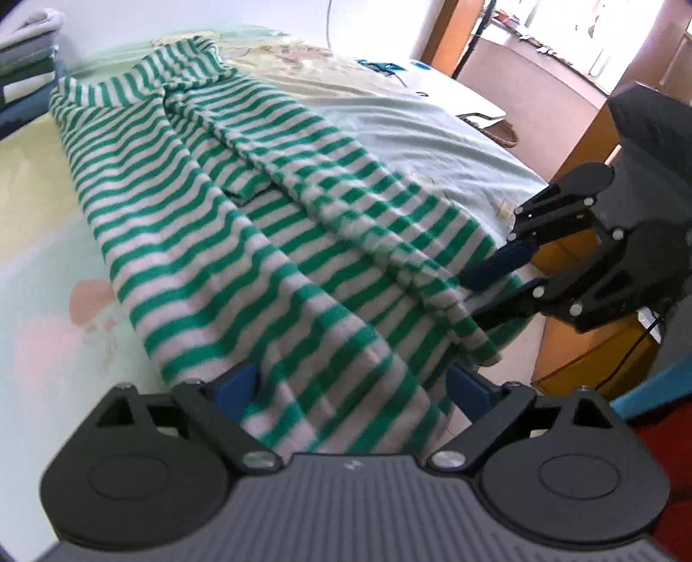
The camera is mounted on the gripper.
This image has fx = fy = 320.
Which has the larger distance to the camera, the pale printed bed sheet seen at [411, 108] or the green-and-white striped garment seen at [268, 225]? pale printed bed sheet
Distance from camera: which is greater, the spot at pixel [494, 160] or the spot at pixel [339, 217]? spot at pixel [494, 160]
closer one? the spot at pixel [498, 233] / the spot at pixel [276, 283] spot at pixel [276, 283]
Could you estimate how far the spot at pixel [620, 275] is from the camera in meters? 0.128
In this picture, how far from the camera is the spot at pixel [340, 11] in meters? 0.753
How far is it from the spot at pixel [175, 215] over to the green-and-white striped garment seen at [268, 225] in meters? 0.066
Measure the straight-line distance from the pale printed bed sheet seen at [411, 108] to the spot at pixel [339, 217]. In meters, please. 0.307
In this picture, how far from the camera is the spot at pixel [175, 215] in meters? 0.188
